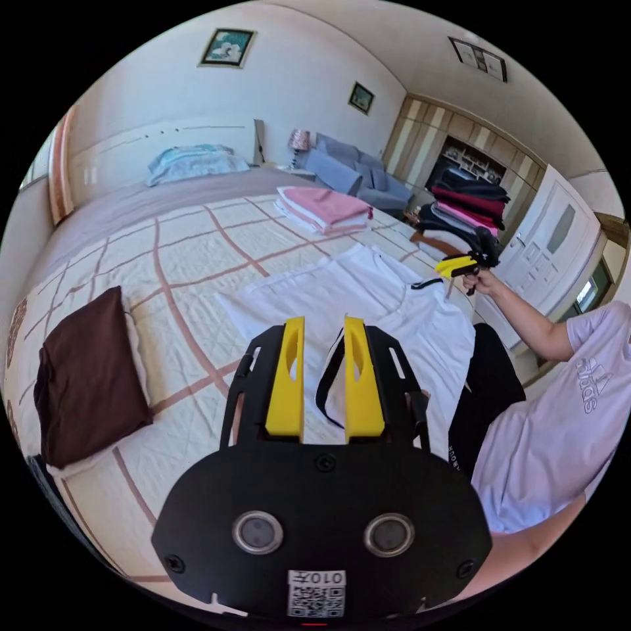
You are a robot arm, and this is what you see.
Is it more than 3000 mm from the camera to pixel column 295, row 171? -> No
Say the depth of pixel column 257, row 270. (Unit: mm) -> Approximately 394 mm
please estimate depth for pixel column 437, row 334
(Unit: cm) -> Approximately 40.3 cm
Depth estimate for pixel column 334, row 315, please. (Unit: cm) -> Approximately 35.9 cm
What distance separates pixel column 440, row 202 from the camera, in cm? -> Approximately 61.3 cm
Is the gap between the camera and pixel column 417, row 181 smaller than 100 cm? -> No
